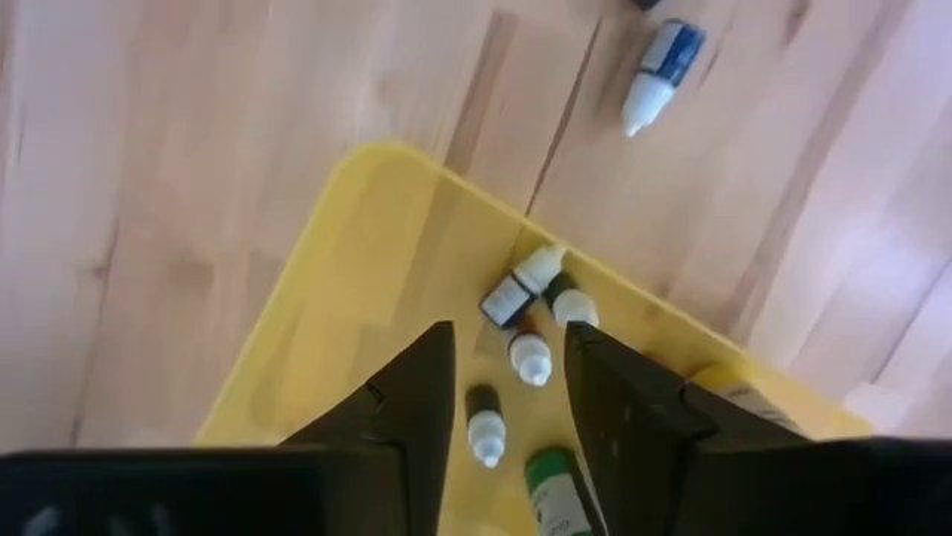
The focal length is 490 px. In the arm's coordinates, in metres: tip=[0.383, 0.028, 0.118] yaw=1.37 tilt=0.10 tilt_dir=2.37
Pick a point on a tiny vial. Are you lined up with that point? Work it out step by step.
Tiny vial: at (524, 283)
Going straight down, the gripper lands at: (481, 231)
Offset right in the picture ≈ 0.019 m
Offset up in the picture ≈ -0.021 m
Picture right, in the arm's axes = (cos(yaw), sin(yaw)) = (cos(1.37), sin(1.37)) = (0.199, 0.980)
Picture up, in the arm's axes = (-sin(yaw), cos(yaw)) = (-0.980, 0.199)
Move = offset right × picture right + offset up × picture up = 0.019 × (0.199, 0.980) + (-0.021) × (-0.980, 0.199) = (0.024, 0.014) m
Goal = tip + move = (0.383, 0.028) + (0.024, 0.014) = (0.407, 0.042) m
Distance to move = √(0.024² + 0.014²) = 0.028 m
Lined up (within 0.02 m)? 0.028 ≥ 0.02, so no
